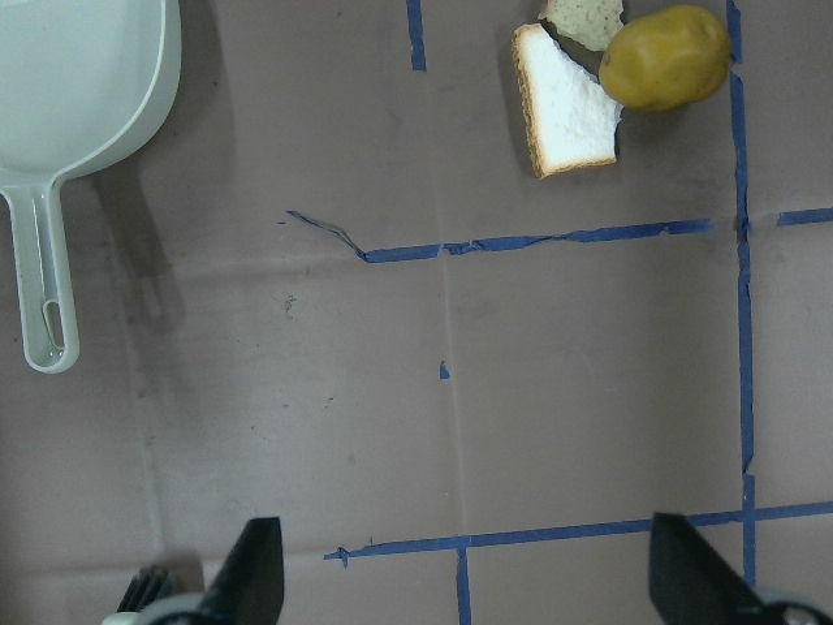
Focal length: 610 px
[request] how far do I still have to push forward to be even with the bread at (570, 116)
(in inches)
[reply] Around 11.9 in forward.
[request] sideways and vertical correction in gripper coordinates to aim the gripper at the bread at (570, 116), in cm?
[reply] Go 9.8 cm right and 16.8 cm up.
